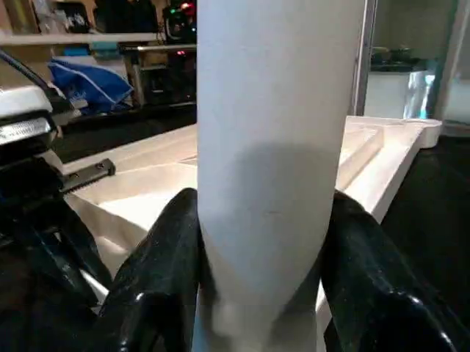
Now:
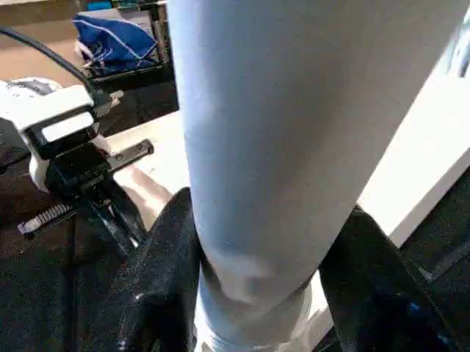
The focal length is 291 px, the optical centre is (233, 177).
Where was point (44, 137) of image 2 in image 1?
out of view
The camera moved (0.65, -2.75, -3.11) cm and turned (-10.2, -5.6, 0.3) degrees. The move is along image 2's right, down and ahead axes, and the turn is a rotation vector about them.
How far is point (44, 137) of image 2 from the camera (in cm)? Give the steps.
Match in image 1: out of view, so can't triangulate
Depth by eye ≈ 24.4 cm
